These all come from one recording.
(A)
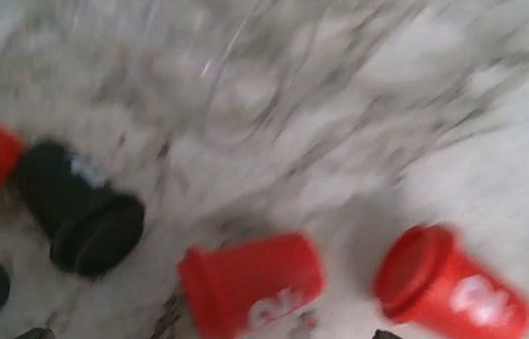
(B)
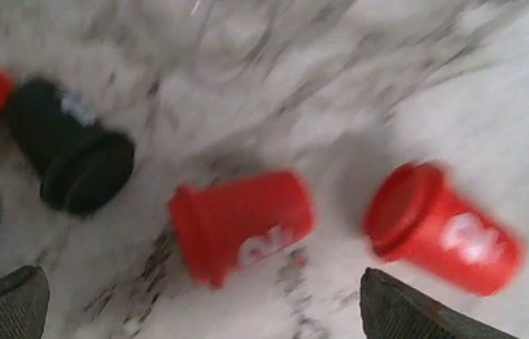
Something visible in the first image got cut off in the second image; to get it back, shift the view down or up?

up

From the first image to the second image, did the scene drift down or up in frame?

up

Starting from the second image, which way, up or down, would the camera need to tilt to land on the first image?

up

